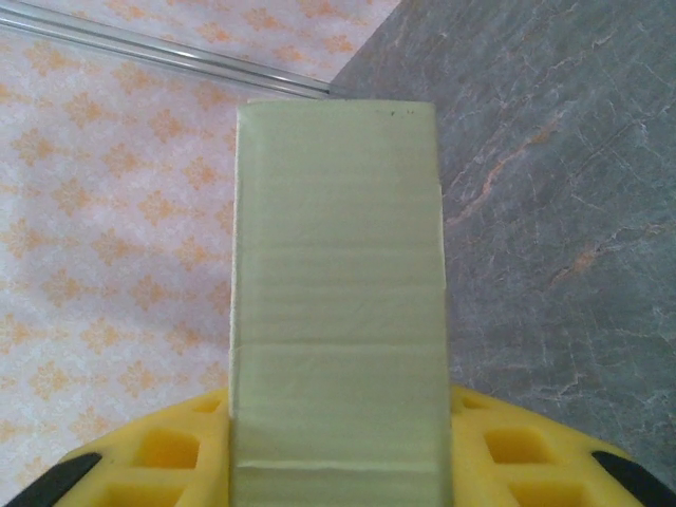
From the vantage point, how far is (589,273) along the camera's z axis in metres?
0.255

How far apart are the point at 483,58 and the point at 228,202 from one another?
1.652 feet

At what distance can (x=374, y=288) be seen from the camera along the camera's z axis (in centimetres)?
7.6

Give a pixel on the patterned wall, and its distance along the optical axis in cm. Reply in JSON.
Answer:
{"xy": [107, 211], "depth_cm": 66.5}

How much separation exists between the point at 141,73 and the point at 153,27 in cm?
7.9

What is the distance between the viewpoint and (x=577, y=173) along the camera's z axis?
26.9 cm

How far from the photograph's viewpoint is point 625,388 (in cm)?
22.8

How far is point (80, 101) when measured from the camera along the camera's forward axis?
0.655m

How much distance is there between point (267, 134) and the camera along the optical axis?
82mm

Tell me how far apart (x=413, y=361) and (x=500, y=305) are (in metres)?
0.273

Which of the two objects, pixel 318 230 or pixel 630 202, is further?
pixel 630 202

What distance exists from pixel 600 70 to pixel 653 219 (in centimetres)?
10.5

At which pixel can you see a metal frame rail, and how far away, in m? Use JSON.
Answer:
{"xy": [160, 43], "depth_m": 0.677}

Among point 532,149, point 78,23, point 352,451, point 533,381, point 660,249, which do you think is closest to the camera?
point 352,451

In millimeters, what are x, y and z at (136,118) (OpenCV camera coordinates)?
(-344, -220, 686)

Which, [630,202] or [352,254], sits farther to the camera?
[630,202]

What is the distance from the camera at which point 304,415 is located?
0.239 ft

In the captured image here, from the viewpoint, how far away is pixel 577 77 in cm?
27.7

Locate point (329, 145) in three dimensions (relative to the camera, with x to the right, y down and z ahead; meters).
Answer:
(-0.003, -0.021, 0.081)
